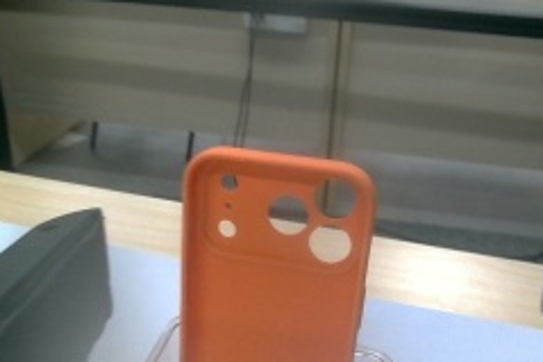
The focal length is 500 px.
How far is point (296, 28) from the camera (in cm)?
134.1
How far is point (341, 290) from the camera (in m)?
0.20
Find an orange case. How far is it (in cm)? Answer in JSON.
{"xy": [271, 303], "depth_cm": 20.8}
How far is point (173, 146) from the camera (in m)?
2.04
